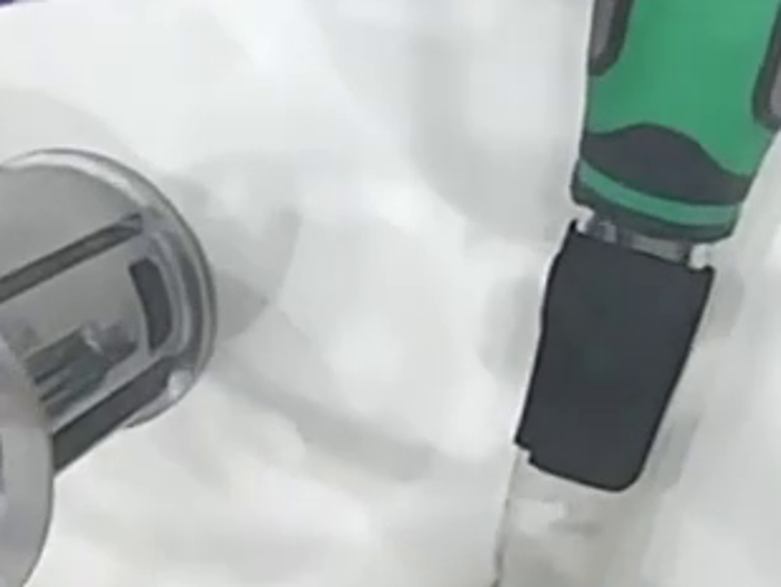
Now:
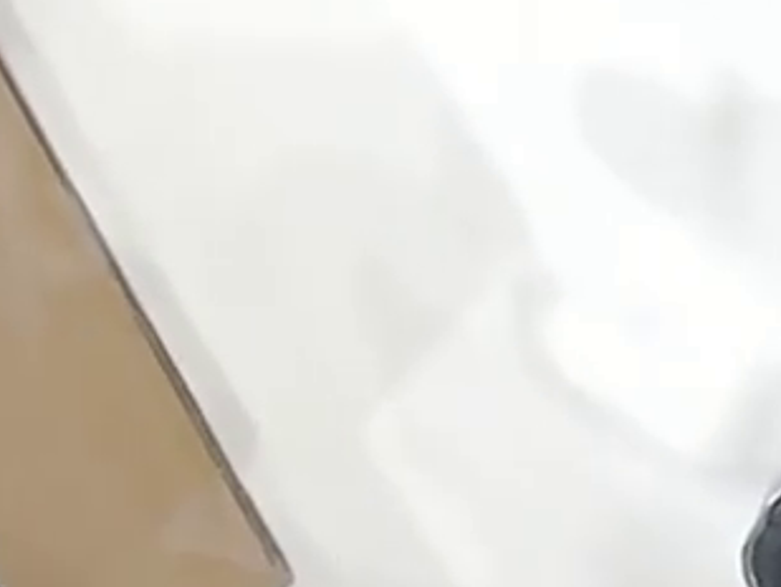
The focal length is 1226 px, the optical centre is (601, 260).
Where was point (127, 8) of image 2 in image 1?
out of view
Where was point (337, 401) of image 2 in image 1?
out of view
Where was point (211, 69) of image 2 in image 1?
out of view
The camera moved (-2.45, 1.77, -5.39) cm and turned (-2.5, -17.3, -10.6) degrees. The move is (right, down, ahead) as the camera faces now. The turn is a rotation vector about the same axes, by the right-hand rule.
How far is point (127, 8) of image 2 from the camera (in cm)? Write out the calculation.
Same point in image 1: out of view, so can't triangulate
Depth ≈ 34.8 cm
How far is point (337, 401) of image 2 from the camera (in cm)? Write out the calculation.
Same point in image 1: out of view, so can't triangulate
Depth ≈ 34.9 cm
